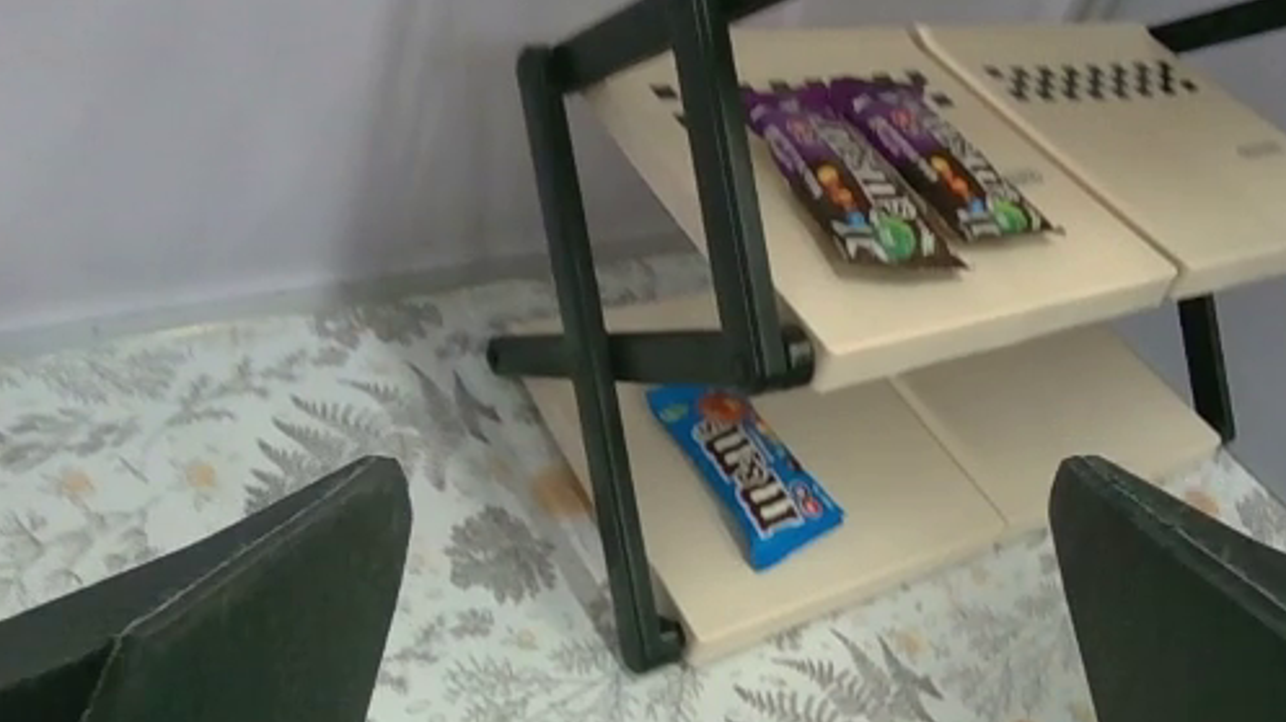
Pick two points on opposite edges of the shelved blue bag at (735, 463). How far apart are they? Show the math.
Actual size: about 4.9 cm
Endpoints: (706, 482), (776, 437)
Apparent size = sqrt((776 - 706)^2 + (482 - 437)^2) = 83 px
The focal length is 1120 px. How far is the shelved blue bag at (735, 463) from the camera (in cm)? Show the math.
Distance = focal length * actual size / apparent size = 1120 * 4.9 / 83 = 66.1 cm
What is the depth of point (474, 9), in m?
0.643
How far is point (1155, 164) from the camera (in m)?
0.649
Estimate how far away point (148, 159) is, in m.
0.596
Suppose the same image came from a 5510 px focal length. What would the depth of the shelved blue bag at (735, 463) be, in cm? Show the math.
Distance = focal length * actual size / apparent size = 5510 * 4.9 / 83 = 325.3 cm
